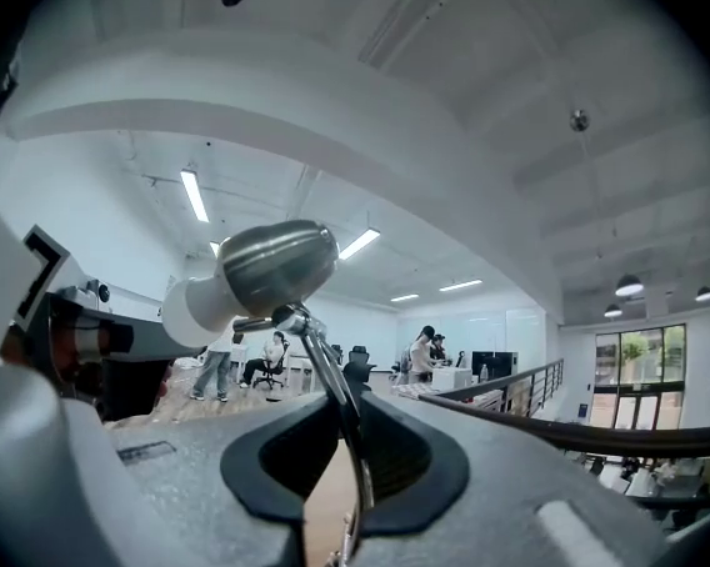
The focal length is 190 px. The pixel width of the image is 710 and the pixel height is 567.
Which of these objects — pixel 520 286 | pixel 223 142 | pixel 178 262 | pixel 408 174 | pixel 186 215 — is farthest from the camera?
pixel 178 262

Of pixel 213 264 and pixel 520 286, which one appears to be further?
pixel 213 264

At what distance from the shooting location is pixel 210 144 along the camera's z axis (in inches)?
73.34

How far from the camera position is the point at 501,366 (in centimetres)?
271.5

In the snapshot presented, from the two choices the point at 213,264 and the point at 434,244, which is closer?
the point at 434,244

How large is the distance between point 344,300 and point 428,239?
3.058m

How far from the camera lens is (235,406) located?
230.4 cm

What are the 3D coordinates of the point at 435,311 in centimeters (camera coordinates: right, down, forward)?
(271.7, 92.2, 603.2)

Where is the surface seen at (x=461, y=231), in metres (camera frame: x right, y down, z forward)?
(0.842, -0.419, 1.370)

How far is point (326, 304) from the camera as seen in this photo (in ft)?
18.361

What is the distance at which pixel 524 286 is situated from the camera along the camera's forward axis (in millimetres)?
2181

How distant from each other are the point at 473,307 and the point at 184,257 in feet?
28.657

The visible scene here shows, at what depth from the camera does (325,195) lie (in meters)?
3.070

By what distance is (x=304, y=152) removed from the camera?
87.5 cm

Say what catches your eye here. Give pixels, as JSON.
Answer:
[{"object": "table lamp", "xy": [276, 265]}]

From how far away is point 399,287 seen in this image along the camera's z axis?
631.9 centimetres

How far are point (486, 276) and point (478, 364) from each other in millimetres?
3109

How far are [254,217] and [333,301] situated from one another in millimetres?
3207
